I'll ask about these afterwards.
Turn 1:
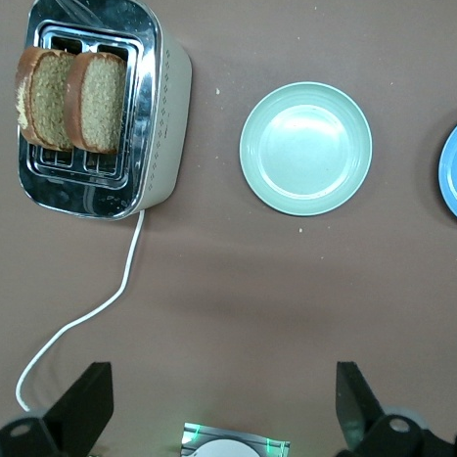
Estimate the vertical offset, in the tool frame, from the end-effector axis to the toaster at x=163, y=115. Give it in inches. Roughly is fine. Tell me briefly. Moving 7 in up aligns it.
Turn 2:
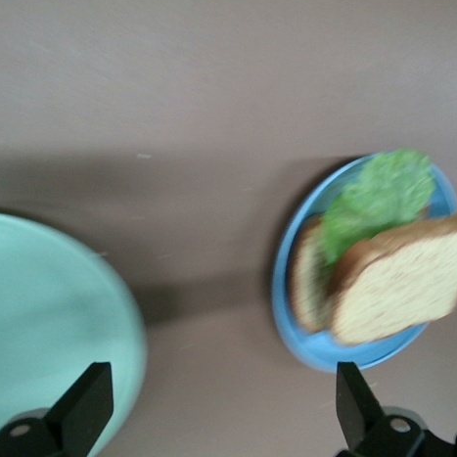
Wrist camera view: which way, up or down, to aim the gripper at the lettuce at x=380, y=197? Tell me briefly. Go up.
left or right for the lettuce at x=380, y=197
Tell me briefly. Pretty sure it's right.
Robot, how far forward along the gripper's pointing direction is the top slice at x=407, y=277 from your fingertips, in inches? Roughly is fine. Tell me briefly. 4 in from the fingertips.
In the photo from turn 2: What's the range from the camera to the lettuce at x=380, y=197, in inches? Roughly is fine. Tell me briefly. It's roughly 11 in from the lens.
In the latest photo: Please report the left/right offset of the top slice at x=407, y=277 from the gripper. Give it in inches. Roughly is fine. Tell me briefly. Best guess: 5 in to the right.
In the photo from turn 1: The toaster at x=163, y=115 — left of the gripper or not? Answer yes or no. yes
